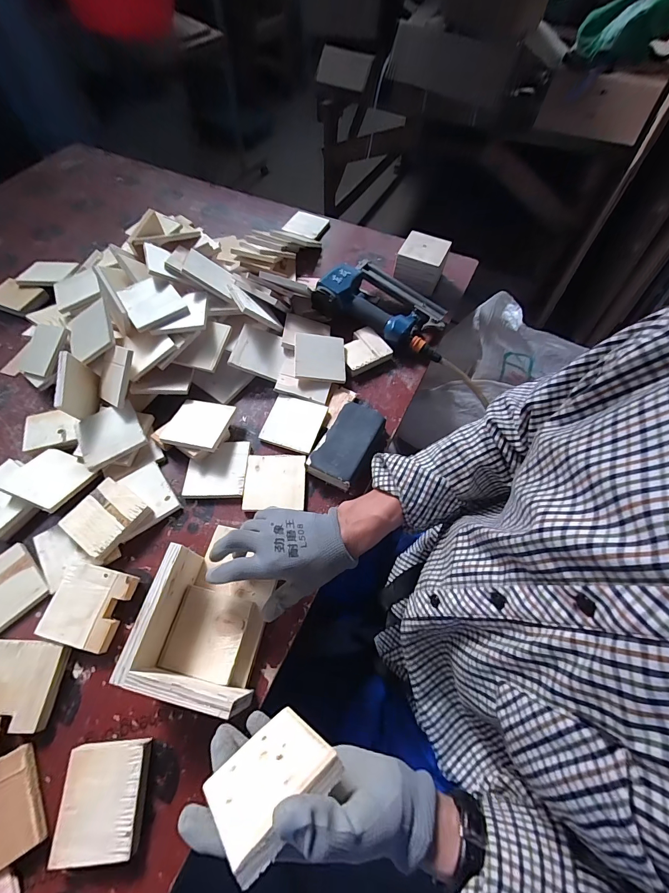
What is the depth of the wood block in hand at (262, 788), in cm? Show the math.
Opposite edges: (332, 746), (226, 857)
True size ~ 11.6 cm
Apparent size = sqrt((332 - 226)**2 + (857 - 746)**2) = 153 px
Focal length ~ 360 px
Distance = focal length * true size / apparent size = 360 * 11.6 / 153 = 27.3 cm
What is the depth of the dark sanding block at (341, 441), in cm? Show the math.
Opposite edges: (376, 409), (324, 482)
True size ~ 14.1 cm
Apparent size = sqrt((376 - 324)**2 + (482 - 409)**2) = 90 px
Distance = focal length * true size / apparent size = 360 * 14.1 / 90 = 56.4 cm
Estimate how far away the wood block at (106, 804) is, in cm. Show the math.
Opposite edges: (110, 741), (91, 867)
True size ~ 13.4 cm
Apparent size = sqrt((110 - 91)**2 + (867 - 741)**2) = 127 px
Distance = focal length * true size / apparent size = 360 * 13.4 / 127 = 38.0 cm
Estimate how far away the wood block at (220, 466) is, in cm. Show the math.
Opposite edges: (186, 471), (246, 471)
True size ~ 9.3 cm
Apparent size = 246 - 186 = 60 px
Distance = focal length * true size / apparent size = 360 * 9.3 / 60 = 55.8 cm
